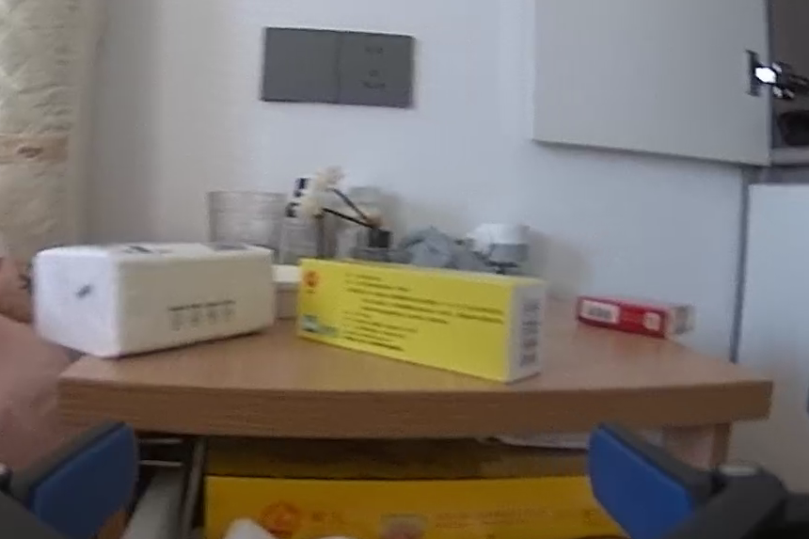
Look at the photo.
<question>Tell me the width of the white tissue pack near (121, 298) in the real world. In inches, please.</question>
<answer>2.4 inches or so.</answer>
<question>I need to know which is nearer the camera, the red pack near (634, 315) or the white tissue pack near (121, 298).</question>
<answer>Looks like the white tissue pack.</answer>
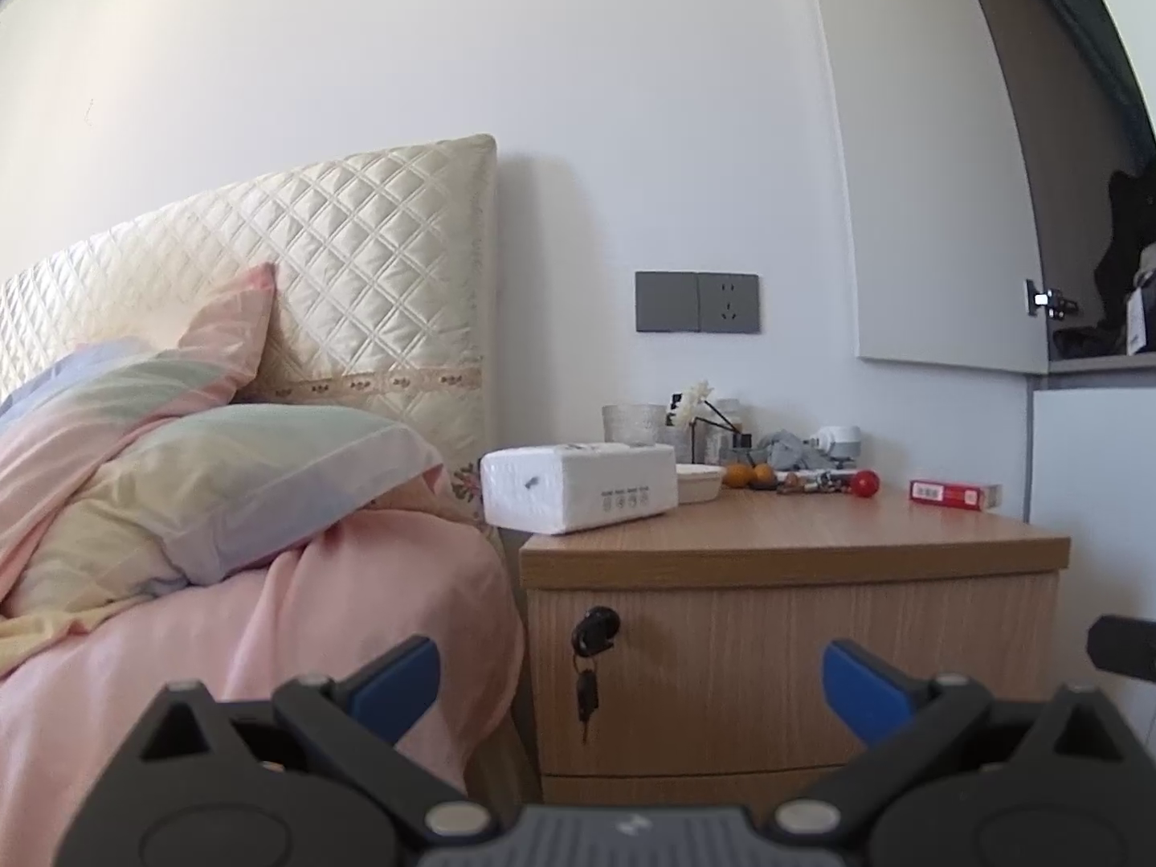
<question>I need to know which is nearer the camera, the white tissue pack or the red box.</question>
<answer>Looks like the white tissue pack.</answer>
